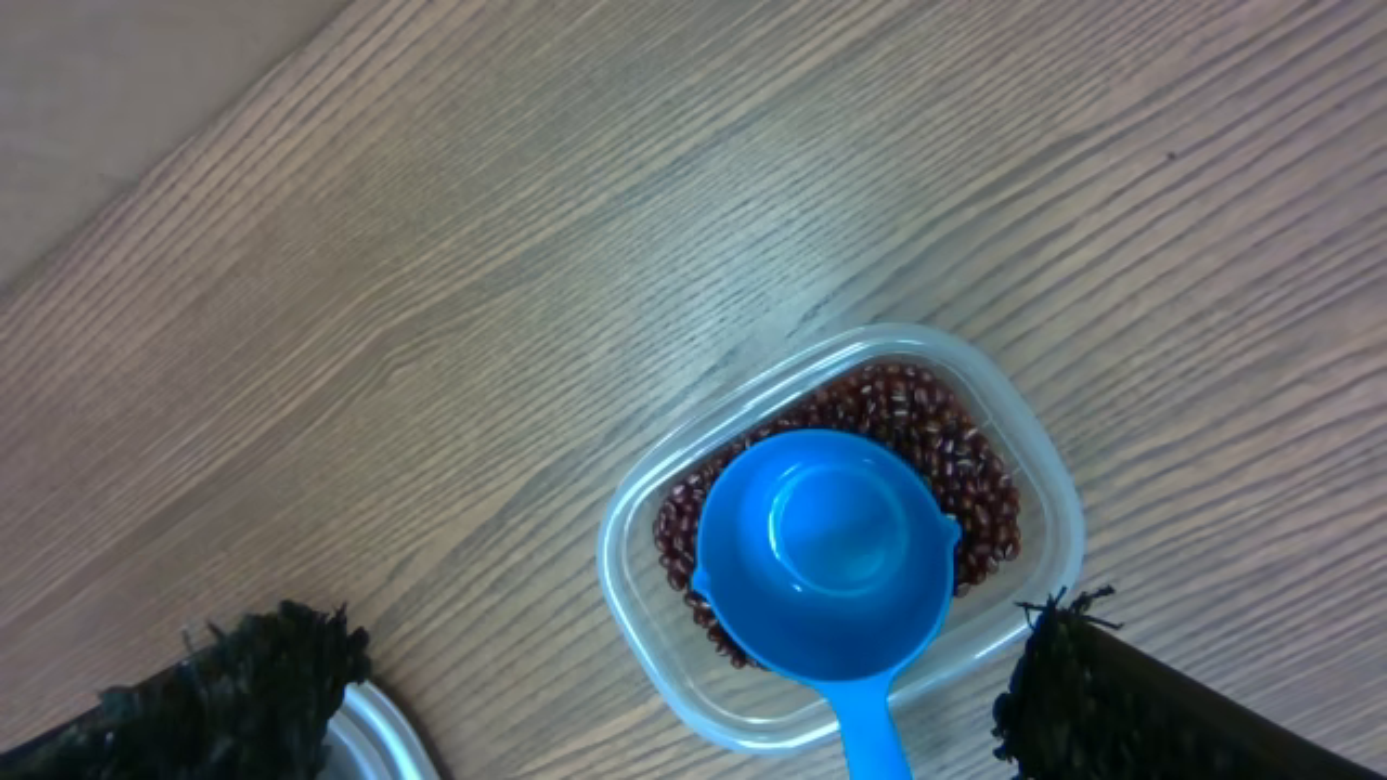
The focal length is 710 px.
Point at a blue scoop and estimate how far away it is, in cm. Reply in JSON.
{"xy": [826, 529], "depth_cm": 27.2}
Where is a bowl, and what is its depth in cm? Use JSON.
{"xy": [753, 711], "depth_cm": 25.9}
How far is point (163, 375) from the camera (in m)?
0.380
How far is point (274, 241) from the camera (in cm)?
36.5
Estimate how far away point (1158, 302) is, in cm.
28.5
